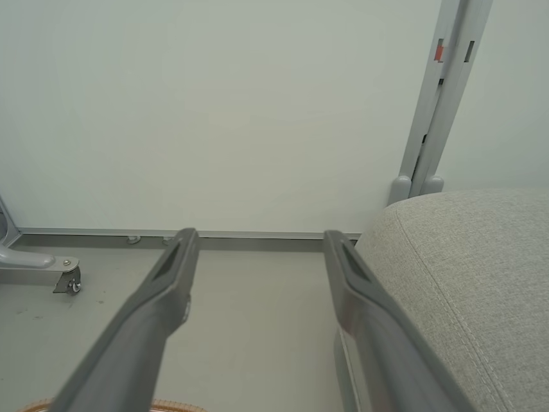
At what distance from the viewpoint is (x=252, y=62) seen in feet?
1.901

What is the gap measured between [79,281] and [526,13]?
3.355 feet

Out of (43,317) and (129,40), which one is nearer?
(129,40)

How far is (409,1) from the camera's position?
21.17 inches

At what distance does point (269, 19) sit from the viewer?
544 mm

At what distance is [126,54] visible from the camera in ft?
1.846

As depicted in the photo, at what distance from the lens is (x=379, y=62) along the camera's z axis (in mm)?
586

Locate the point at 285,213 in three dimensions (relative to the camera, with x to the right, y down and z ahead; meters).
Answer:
(0.025, 0.019, 0.755)

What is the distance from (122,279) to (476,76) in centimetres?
86.1

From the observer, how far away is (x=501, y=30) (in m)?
0.561

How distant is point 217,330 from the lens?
0.632 meters

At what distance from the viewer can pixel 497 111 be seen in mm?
635

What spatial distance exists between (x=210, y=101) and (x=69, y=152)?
342mm

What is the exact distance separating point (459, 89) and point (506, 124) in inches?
5.08

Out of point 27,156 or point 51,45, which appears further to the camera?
point 27,156

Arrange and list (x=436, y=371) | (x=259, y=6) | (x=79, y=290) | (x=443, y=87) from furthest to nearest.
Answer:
(x=79, y=290) → (x=443, y=87) → (x=259, y=6) → (x=436, y=371)

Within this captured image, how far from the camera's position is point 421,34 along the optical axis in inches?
22.24

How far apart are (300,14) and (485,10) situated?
12.25 inches

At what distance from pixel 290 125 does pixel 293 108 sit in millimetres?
32

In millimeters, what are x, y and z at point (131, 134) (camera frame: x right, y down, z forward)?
(-300, -152, 643)

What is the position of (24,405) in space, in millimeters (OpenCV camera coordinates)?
(-429, 344, 487)

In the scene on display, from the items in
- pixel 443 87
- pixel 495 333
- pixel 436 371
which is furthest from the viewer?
pixel 443 87

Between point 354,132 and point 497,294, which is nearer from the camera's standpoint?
point 497,294
